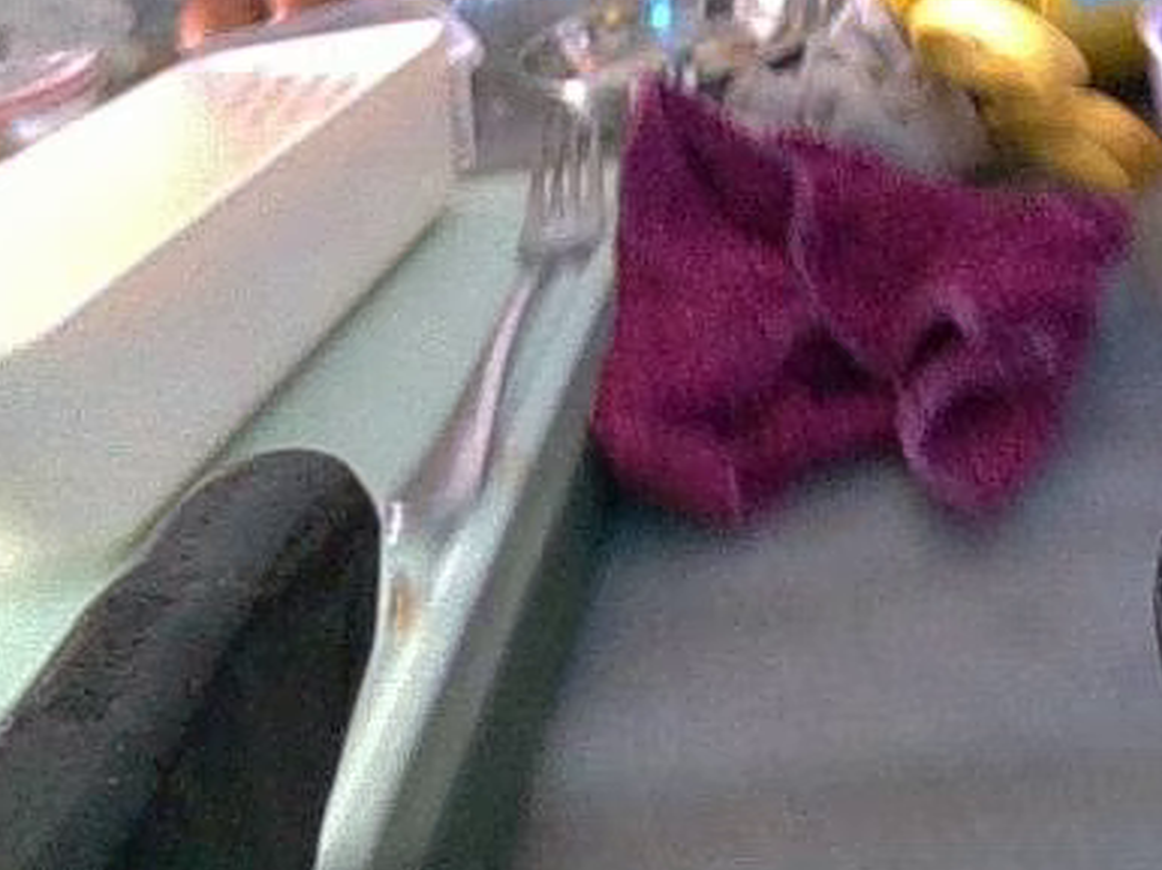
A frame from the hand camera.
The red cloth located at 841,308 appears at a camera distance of 0.265 m.
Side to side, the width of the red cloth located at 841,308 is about 0.104 m.
